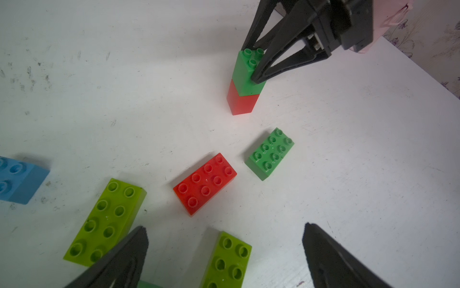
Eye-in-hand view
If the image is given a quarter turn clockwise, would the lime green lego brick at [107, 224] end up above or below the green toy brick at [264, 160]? above
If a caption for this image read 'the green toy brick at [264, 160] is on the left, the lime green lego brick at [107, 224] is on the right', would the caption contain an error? yes
